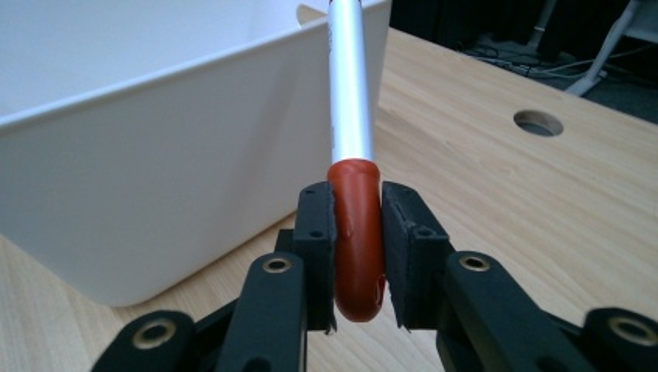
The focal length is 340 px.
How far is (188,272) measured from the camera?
8.92 inches

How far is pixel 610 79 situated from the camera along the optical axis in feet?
5.556

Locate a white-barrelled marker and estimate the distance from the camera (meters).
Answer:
[348, 86], 0.118 meters

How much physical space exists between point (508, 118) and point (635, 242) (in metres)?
0.167

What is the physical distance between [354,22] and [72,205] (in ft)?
0.473

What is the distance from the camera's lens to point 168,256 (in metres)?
0.204

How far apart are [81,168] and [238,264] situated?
129 millimetres

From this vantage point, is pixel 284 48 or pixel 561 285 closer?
pixel 284 48

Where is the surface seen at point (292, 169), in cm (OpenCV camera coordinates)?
(-2.4, -1.1, 22.6)

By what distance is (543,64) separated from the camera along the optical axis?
1.808 m

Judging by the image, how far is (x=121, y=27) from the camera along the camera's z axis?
0.254 metres

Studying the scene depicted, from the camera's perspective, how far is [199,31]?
298 mm

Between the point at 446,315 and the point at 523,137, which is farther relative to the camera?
the point at 523,137

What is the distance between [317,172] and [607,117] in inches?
13.53

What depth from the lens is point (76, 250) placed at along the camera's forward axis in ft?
0.535

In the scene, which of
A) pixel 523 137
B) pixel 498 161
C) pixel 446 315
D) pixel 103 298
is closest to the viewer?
pixel 446 315

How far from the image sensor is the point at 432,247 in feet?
0.231

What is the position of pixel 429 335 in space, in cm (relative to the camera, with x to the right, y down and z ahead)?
(6.2, 9.3, 20.8)
